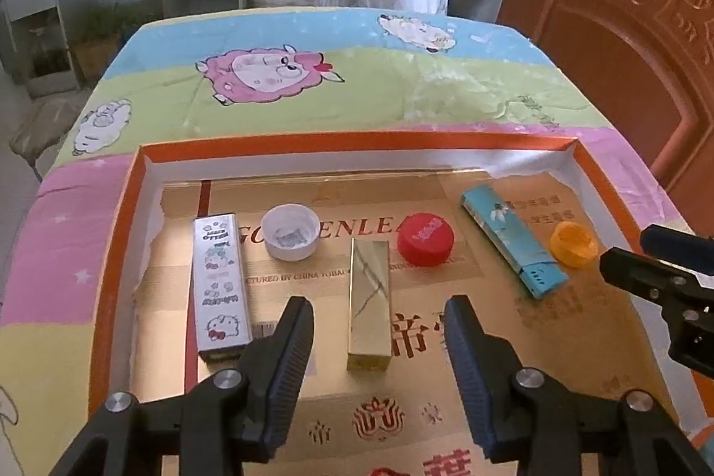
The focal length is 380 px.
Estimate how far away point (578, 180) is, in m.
0.26
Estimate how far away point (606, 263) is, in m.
0.17
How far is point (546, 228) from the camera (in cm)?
23.1
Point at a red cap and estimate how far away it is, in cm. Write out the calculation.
Location: (424, 243)
Endpoints: (397, 239), (454, 239)
Apparent span = 454 - 397 = 57 px
Physical span ≈ 3.0 cm
Depth = focal length · physical span / apparent span = 380 · 3.0 / 57 = 20.0 cm
